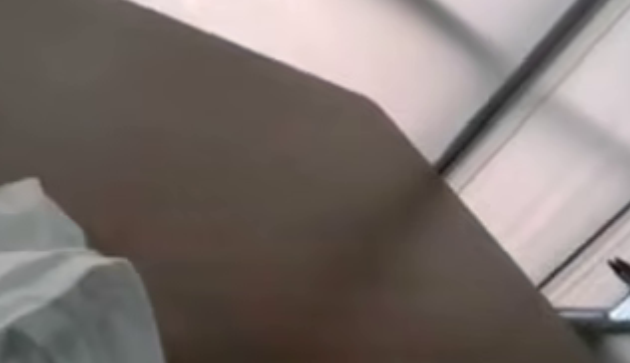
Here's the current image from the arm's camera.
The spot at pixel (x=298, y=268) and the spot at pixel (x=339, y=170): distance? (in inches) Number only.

8.1

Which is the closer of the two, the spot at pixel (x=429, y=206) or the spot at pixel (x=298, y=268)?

spot at pixel (x=298, y=268)

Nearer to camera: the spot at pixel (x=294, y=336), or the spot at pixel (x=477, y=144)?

spot at pixel (x=294, y=336)

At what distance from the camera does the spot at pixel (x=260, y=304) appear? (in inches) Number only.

16.0

